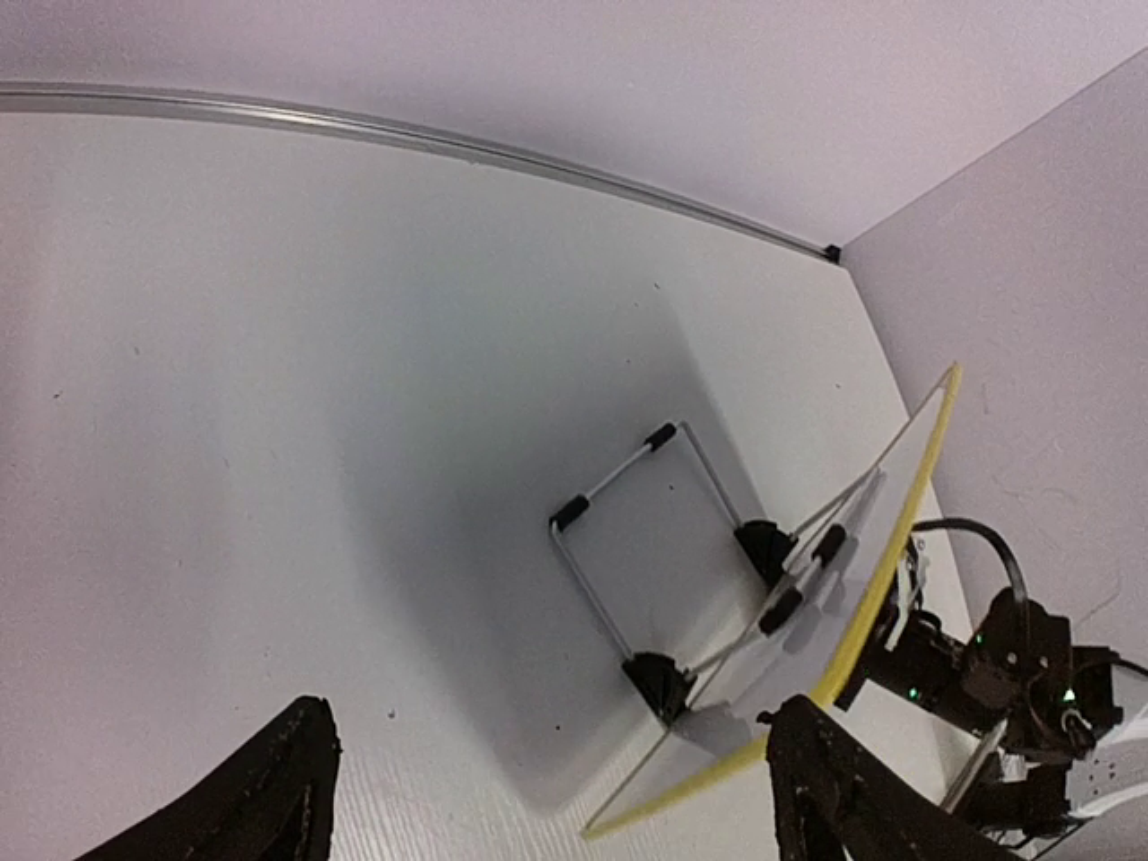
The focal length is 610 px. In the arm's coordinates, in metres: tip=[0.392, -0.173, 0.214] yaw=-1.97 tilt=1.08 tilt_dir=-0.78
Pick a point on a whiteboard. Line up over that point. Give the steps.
Whiteboard: at (313, 372)
Where the gripper would land: (300, 716)
Gap right in the image ≈ -0.024 m, after correcting for the viewing angle (in raw pixels, the point is right of the landing spot)
Gap up in the image ≈ 0.178 m
Image right, in the arm's axes = (cos(yaw), sin(yaw)) = (cos(-1.97), sin(-1.97)) = (-0.389, -0.921)
Image up, in the arm's axes = (-sin(yaw), cos(yaw)) = (0.921, -0.389)
Move = gap right · image right + gap up · image up = -0.024 · (-0.389, -0.921) + 0.178 · (0.921, -0.389) = (0.173, -0.047) m
New position = tip + move = (0.392, -0.173) + (0.173, -0.047) = (0.565, -0.220) m
Distance to move = √(0.173² + (-0.047)²) = 0.179 m
Lined up before moving (within 0.02 m)? 0.179 ≥ 0.02, so no
